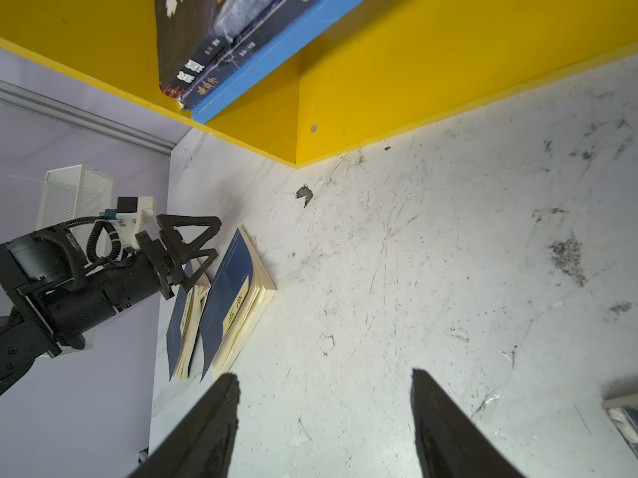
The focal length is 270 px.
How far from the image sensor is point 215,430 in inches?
3.06

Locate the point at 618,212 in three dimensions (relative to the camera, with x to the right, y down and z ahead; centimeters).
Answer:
(17.4, -1.5, 15.4)

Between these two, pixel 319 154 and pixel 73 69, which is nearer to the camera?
pixel 73 69

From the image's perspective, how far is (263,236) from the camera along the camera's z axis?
0.397 m

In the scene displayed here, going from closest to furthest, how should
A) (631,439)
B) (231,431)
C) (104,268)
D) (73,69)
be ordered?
(231,431)
(631,439)
(73,69)
(104,268)

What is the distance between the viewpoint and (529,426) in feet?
0.564

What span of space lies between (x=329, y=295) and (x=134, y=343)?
0.601 m

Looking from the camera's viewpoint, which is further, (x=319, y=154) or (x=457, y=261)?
(x=319, y=154)

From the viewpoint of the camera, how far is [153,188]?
0.734 metres

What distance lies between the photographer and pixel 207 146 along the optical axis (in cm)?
57.9

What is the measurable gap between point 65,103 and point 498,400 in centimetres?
90.3

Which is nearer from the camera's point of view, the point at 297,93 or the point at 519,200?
the point at 519,200

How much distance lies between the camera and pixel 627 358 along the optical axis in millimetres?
147

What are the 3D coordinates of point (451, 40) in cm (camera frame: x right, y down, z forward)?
(11.1, -15.6, 22.0)

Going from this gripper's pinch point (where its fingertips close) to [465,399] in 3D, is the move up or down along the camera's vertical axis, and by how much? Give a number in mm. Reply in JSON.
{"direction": "down", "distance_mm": 61}

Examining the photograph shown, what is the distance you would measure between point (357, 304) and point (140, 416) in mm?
677

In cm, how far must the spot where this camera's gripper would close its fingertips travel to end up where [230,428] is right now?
3.1

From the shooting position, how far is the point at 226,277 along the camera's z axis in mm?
436

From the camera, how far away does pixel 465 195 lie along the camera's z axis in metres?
0.212

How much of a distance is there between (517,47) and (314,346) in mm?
306

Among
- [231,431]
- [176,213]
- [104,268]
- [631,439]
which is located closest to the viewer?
[231,431]

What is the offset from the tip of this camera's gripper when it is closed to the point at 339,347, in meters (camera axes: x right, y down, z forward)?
(0.022, 0.056, 0.184)

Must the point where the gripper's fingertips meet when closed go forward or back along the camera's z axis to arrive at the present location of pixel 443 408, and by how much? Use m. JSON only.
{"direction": "back", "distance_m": 0.022}

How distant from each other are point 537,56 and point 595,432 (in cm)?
22.1

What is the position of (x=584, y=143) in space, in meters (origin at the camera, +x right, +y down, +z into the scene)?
(0.168, -0.057, 0.167)

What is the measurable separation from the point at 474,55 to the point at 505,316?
7.38 inches

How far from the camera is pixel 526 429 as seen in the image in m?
0.173
